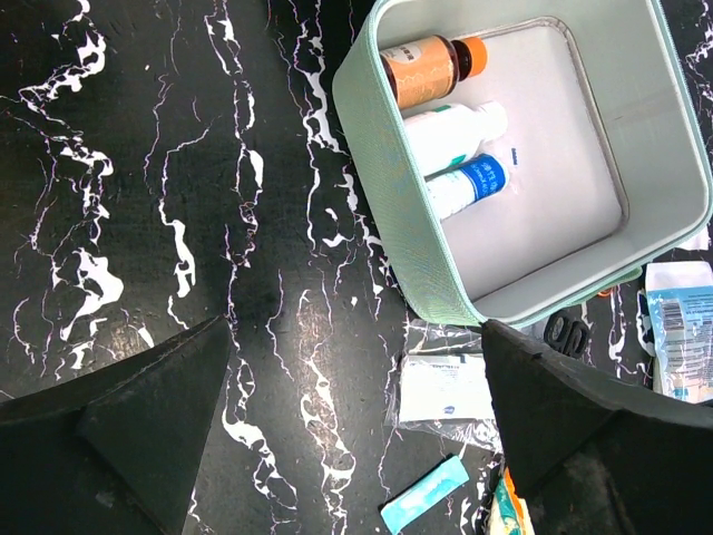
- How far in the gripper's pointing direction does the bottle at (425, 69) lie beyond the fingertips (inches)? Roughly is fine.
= 9
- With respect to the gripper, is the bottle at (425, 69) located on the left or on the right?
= right
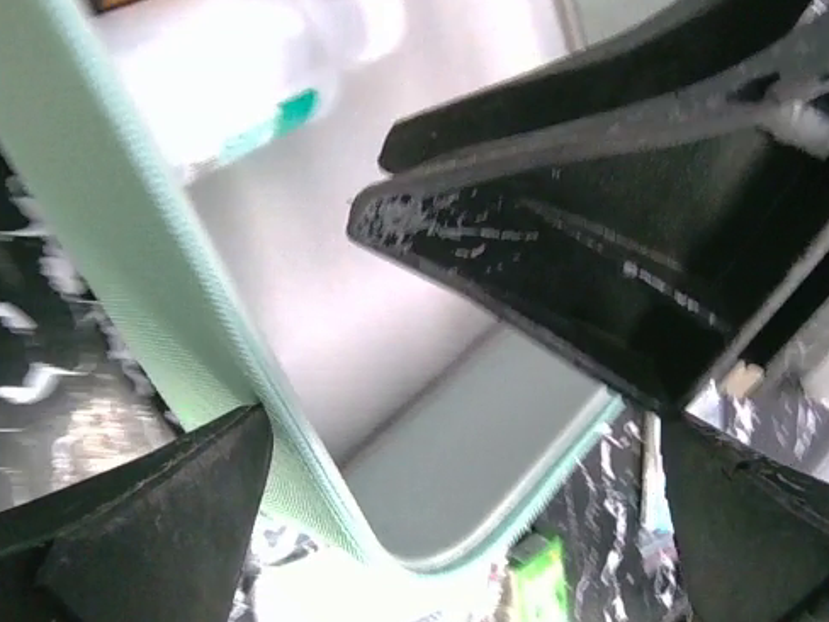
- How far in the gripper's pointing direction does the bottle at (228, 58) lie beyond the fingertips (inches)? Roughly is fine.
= 3
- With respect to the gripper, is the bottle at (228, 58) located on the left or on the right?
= left
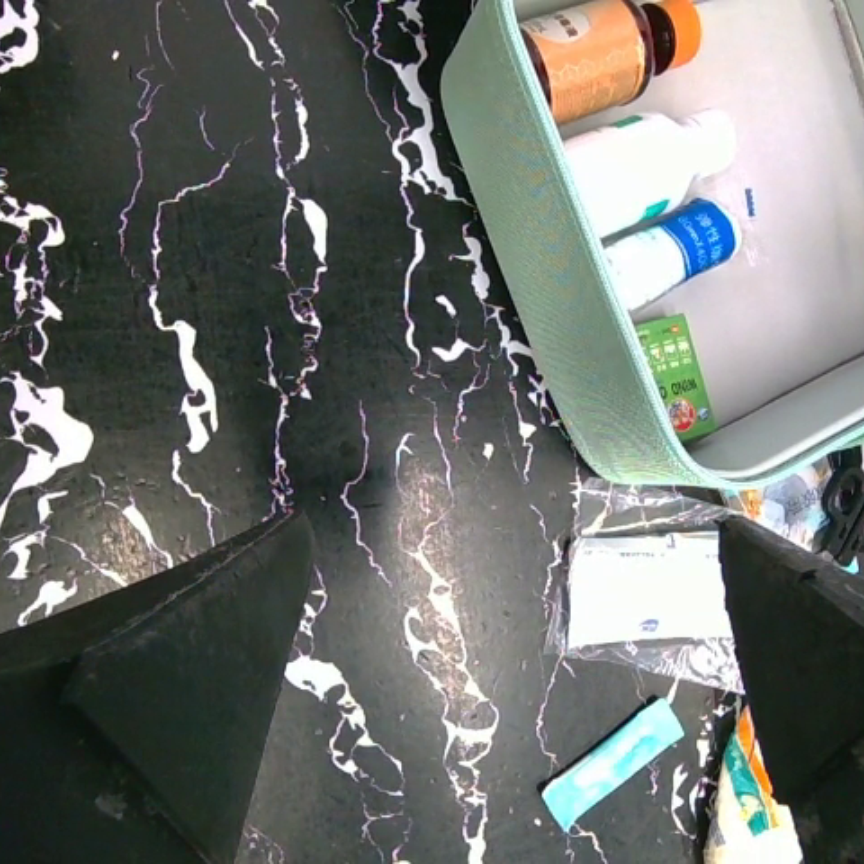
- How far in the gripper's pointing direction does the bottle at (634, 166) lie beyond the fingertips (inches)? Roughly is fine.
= 8
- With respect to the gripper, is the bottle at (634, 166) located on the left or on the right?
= right
